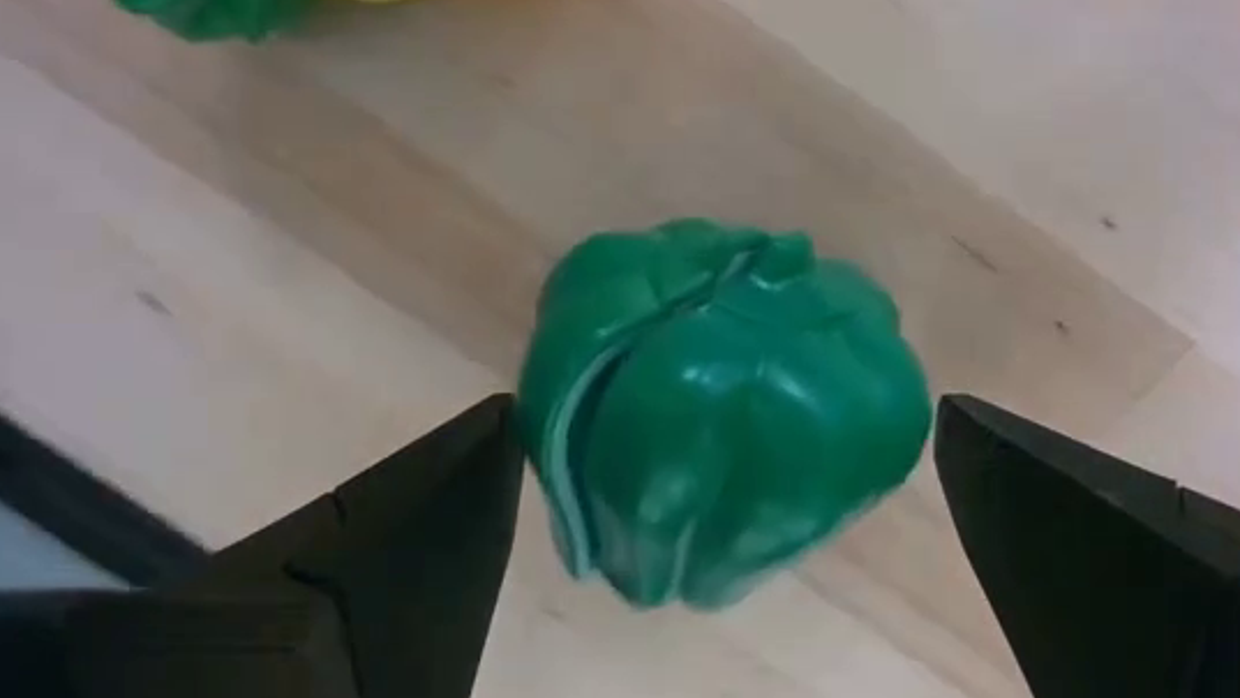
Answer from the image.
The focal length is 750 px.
- grip width for the dark green toy pepper located at (721, 424): 4.8 centimeters
- distance from camera to the dark green toy pepper located at (721, 424): 8.7 centimeters
